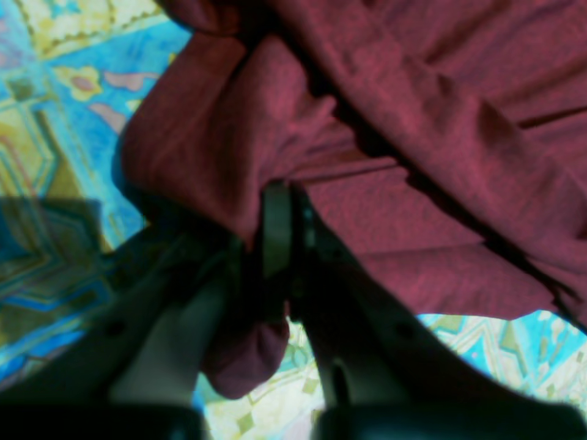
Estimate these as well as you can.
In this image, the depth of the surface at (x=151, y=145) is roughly 0.113 m.
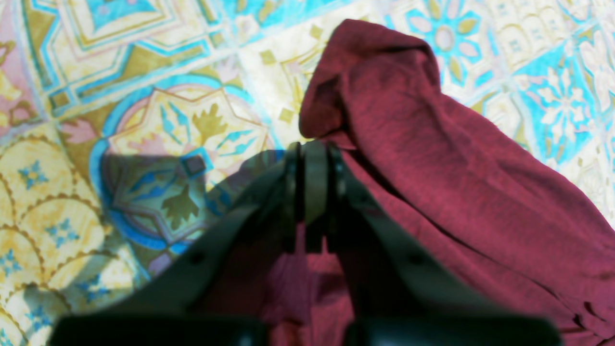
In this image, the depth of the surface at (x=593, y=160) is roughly 0.214 m.
